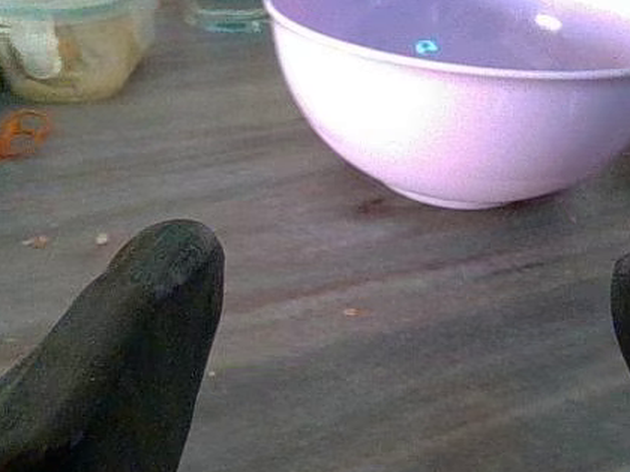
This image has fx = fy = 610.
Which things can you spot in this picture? A bowl, clear containers, an orange looped item, crumbs and gripper fingers
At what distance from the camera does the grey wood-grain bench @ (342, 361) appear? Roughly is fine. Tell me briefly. I'd estimate 0.15 m.
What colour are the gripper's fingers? The gripper's fingers are black.
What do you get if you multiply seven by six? Seven multiplied by six is forty-two.
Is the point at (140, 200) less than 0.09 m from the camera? No
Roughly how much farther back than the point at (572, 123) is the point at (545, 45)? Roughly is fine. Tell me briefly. Just about 0.09 m.
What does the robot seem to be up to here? Possibly tidying up or handling kitchenware
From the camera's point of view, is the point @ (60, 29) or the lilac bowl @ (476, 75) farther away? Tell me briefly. It would be the point @ (60, 29).
